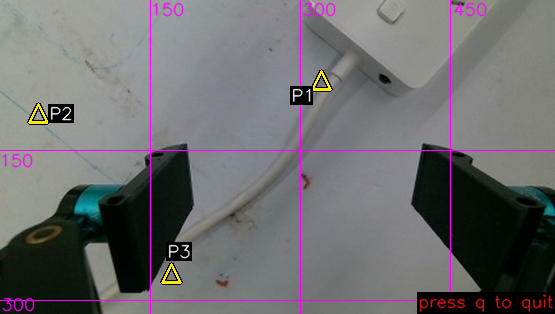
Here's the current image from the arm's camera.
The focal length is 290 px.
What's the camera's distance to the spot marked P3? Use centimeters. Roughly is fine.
~21 cm
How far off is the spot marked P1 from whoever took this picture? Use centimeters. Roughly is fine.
~19 cm
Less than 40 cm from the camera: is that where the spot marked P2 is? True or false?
true
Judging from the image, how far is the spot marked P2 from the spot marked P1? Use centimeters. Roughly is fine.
~20 cm
